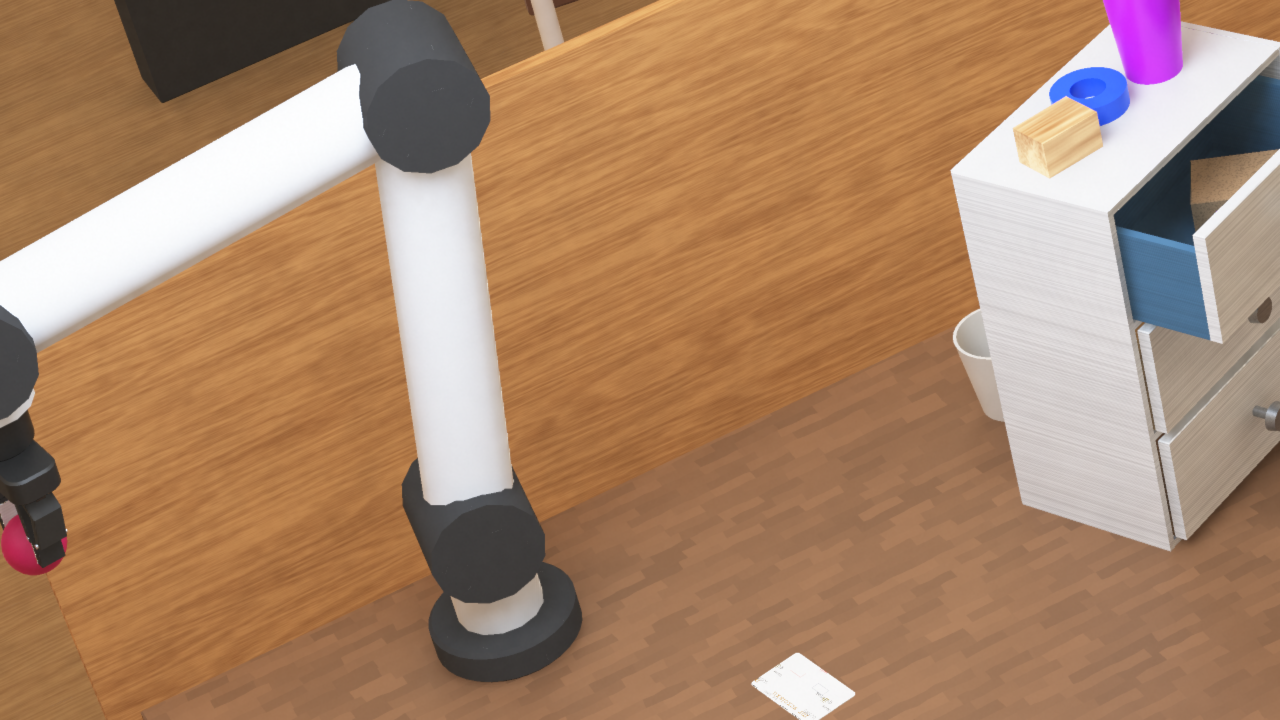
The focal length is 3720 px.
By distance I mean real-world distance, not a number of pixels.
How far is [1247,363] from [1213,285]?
0.794 feet

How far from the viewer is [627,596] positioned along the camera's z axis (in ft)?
11.242

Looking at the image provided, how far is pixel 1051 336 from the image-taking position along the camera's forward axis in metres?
3.236

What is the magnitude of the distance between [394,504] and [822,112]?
593 millimetres

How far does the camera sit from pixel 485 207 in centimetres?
368.2

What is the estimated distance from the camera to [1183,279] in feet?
10.172

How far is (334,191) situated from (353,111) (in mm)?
545

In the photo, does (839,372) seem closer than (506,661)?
No

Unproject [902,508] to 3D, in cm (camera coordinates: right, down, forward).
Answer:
(24.3, 13.7, 343.9)

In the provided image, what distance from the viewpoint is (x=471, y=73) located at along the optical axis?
3.045m

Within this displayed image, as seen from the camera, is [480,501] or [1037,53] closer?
[480,501]

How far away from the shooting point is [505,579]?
130.55 inches

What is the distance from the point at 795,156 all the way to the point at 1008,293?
0.613m

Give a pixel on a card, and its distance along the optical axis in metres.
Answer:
[803,688], 3.265 metres

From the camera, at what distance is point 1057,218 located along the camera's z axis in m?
3.140

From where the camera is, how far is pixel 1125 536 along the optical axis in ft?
10.934

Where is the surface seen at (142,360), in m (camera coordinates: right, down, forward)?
(-0.481, 0.000, 3.596)
